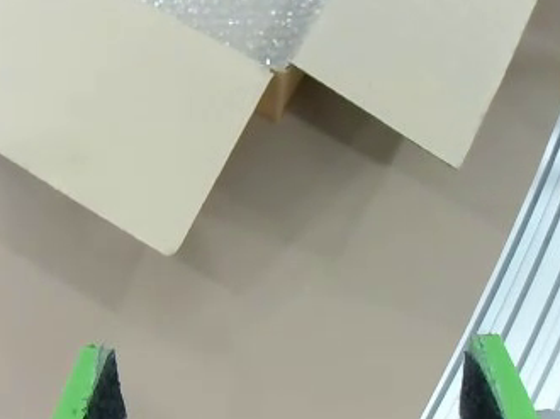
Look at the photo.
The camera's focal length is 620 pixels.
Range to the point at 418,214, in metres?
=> Roughly 0.448 metres.
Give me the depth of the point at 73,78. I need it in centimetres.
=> Roughly 36.4 centimetres.
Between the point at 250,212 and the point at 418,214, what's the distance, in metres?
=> Roughly 0.124 metres.
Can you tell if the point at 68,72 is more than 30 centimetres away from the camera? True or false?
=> True.
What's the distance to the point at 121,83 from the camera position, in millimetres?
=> Roughly 362 millimetres.
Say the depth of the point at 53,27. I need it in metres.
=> Roughly 0.364 metres.
